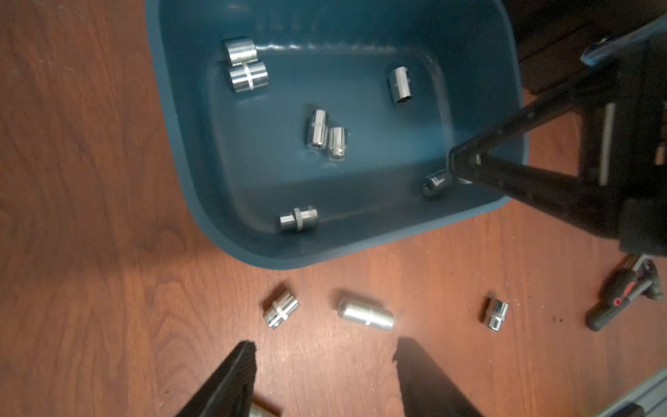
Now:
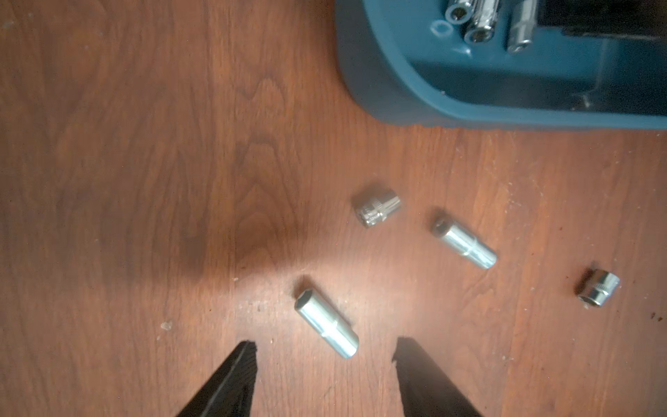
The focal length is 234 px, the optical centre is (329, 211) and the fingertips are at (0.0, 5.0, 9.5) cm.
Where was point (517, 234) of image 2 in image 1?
[415, 288]
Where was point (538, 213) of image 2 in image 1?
[429, 267]
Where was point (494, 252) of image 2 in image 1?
[393, 314]
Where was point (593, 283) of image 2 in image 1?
[490, 311]
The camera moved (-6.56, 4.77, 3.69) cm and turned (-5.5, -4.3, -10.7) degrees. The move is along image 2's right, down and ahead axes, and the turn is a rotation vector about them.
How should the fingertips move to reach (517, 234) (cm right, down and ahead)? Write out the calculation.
Same point in image 1: (415, 288)
Lens distortion: small
Without the rotation = (415, 288) rotated by (5.5, 4.3, 10.7) degrees = (419, 282)
Disparity in x = 419 - 517 = -98 px
Pixels from centre = 419 - 329 = 90 px
Depth = (focal length * move right - pixels from centre * move ahead) / disparity = (234 * (-6.56) - 90 * 3.69) / (-98) = (-1535.04 - 332.1) / (-98) = -1867.14 / (-98) = 19.1 cm
Right of the camera ≈ 15.4 cm
Down from the camera ≈ 1.7 cm
From the fingertips = (right, down, depth) - fingertips = (15.4, 1.7, 19.1) - (0.0, 5.0, 9.5) = (15.4, -3.3, 9.6) cm
Between the fingers? no
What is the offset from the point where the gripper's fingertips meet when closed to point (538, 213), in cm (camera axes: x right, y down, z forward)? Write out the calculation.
Same point in image 1: (429, 267)
Lens distortion: small
Without the rotation = (429, 267) rotated by (5.5, 4.3, 10.7) degrees = (438, 265)
Disparity in x = 438 - 538 = -100 px
Pixels from centre = 438 - 329 = 109 px
Depth = (focal length * move right - pixels from centre * move ahead) / disparity = (234 * (-6.56) - 109 * 3.69) / (-100) = (-1535.04 - 402.21) / (-100) = -1937.25 / (-100) = 19.4 cm
Right of the camera = (x - centre x) * depth / focal length = (538 - 329) * 19.4 / 234 = 17.3 cm
Down from the camera = (y - centre y) * depth / focal length = (213 - 211) * 19.4 / 234 = 0.2 cm
From the fingertips = (right, down, depth) - fingertips = (17.3, 0.2, 19.4) - (0.0, 5.0, 9.5) = (17.3, -4.8, 9.9) cm
Between the fingers? no
